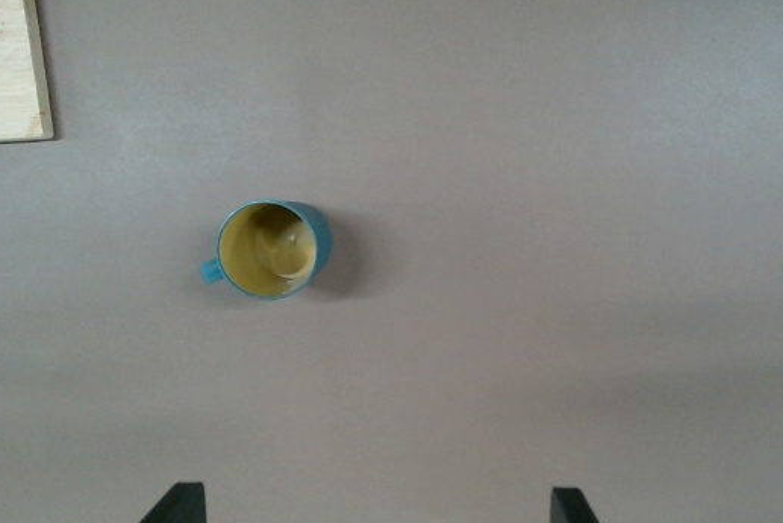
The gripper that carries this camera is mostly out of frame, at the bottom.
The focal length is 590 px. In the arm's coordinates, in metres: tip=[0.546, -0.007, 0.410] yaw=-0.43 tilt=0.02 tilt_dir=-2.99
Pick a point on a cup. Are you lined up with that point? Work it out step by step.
Cup: pixel (271, 241)
Going straight down, the gripper lands at: (415, 292)
Offset right in the image ≈ -0.137 m
Offset up in the image ≈ 0.052 m
Image right, in the arm's axes = (cos(yaw), sin(yaw)) = (cos(-0.43), sin(-0.43)) = (0.909, -0.417)
Image up, in the arm's axes = (-sin(yaw), cos(yaw)) = (0.417, 0.909)
Move = offset right · image right + offset up · image up = -0.137 · (0.909, -0.417) + 0.052 · (0.417, 0.909) = (-0.103, 0.104) m
New position = tip + move = (0.546, -0.007) + (-0.103, 0.104) = (0.443, 0.097) m
Length of the move = √((-0.103)² + 0.104²) = 0.146 m
Lined up (within 0.02 m)? 0.146 ≥ 0.02, so no
